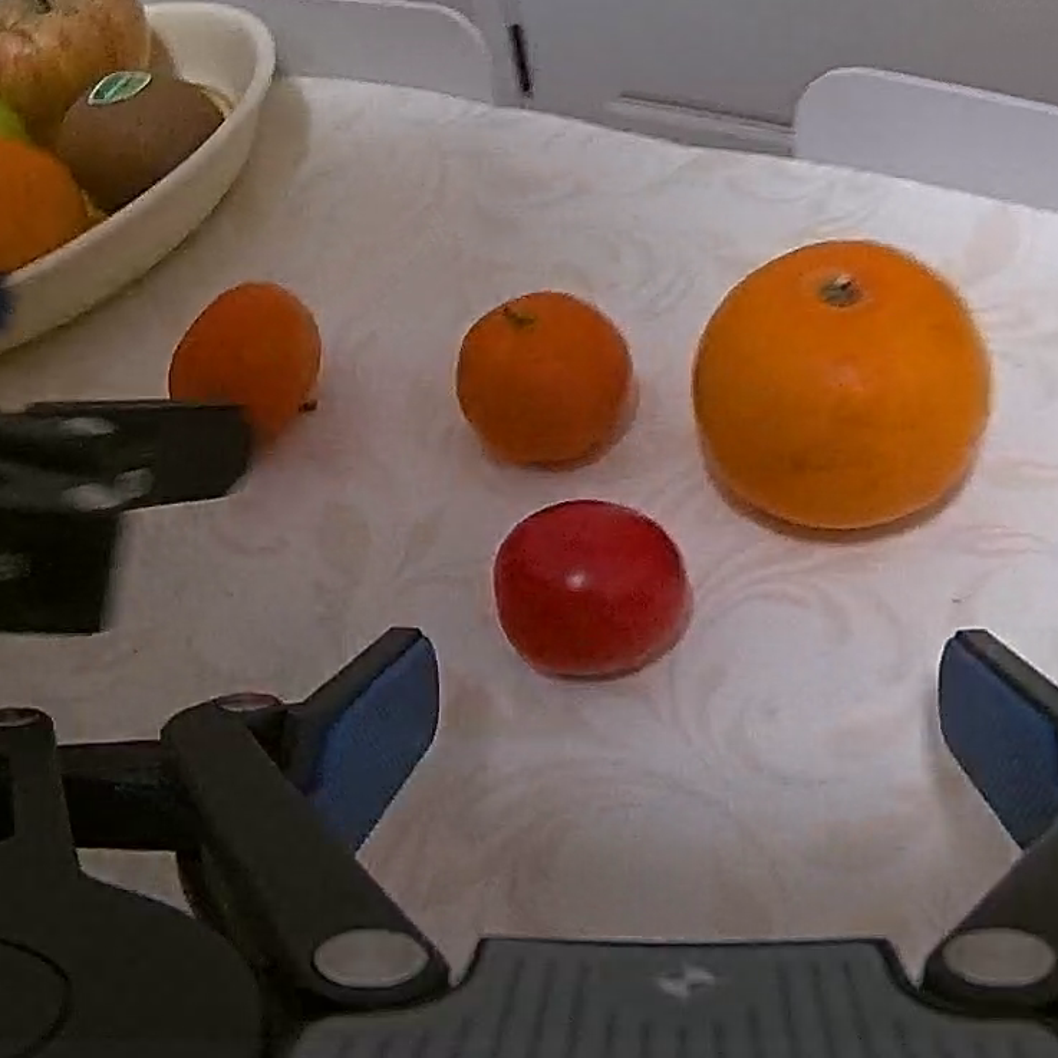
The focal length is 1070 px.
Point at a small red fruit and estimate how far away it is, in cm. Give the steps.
Location: (590, 584)
Edge pixels: (494, 588), (689, 588)
Size in pixels = 689 - 494 = 195 px
Real size ≈ 3.4 cm
Depth = focal length · real size / size in pixels = 1070 · 3.4 / 195 = 18.7 cm
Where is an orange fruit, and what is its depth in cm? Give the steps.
Location: (846, 371)
Edge pixels: (692, 385), (989, 385)
Size in pixels = 989 - 692 = 297 px
Real size ≈ 5.6 cm
Depth = focal length · real size / size in pixels = 1070 · 5.6 / 297 = 20.2 cm
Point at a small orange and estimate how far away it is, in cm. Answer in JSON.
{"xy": [254, 350], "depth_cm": 22.1}
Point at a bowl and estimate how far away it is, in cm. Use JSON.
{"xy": [223, 46], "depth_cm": 35.2}
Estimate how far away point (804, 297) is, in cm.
19.6
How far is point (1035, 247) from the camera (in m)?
0.263
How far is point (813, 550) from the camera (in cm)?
20.7
